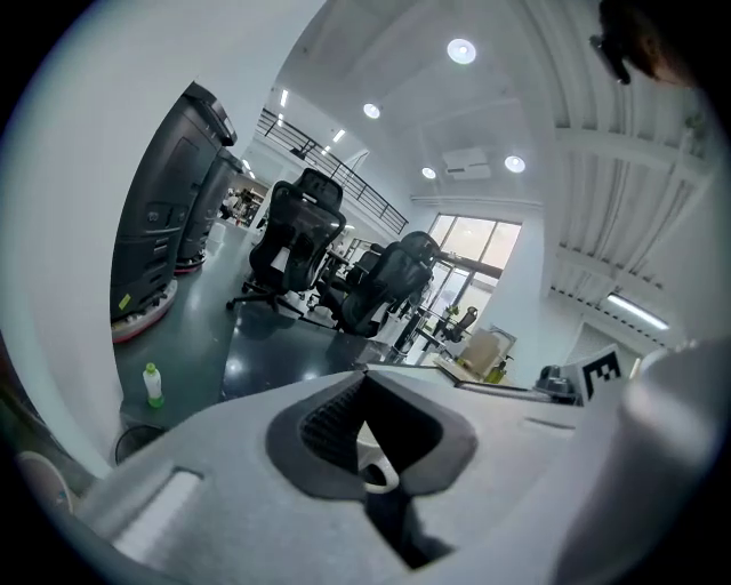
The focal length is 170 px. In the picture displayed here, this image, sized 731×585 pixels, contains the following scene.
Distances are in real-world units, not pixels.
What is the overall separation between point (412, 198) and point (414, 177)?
899 millimetres

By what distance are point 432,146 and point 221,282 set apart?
6.58 metres

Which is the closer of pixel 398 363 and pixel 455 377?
pixel 398 363

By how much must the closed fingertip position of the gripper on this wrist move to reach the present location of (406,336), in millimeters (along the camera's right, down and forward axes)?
(129, 105, 456)

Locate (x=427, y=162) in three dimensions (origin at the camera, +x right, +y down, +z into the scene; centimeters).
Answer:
(222.3, -456.1, 514.9)

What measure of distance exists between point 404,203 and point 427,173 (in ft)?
5.79

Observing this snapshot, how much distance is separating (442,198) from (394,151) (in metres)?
2.51

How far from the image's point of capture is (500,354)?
132.29 inches

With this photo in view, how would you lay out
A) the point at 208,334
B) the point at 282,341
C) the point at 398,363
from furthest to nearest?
the point at 208,334, the point at 398,363, the point at 282,341

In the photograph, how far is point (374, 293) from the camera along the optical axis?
114.0 cm

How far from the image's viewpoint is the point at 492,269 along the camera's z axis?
4531 mm

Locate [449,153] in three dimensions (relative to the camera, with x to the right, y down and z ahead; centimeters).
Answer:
(264.9, -431.9, 428.6)

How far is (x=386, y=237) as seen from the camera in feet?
22.40

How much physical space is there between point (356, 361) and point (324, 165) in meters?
6.59

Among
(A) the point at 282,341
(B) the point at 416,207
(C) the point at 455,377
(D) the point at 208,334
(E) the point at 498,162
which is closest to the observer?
(A) the point at 282,341

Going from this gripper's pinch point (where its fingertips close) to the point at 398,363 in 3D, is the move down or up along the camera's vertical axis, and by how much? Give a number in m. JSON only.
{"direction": "down", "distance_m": 0.171}

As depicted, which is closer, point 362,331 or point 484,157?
point 362,331

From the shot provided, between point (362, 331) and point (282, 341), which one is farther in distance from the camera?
point (362, 331)

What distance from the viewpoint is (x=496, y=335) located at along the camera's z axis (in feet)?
11.85

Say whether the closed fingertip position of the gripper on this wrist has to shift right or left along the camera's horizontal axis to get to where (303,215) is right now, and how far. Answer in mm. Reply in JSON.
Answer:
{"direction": "left", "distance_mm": 389}

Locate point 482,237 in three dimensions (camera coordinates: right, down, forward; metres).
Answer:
(3.939, -1.788, 5.026)

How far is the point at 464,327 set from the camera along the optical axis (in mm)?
3351

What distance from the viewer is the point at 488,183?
14.732 ft

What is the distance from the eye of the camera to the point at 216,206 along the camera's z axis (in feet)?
3.72

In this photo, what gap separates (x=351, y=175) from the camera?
5.65 meters

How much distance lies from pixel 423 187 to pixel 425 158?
154.5 cm

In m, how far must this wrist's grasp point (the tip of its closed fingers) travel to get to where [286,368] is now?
0.19
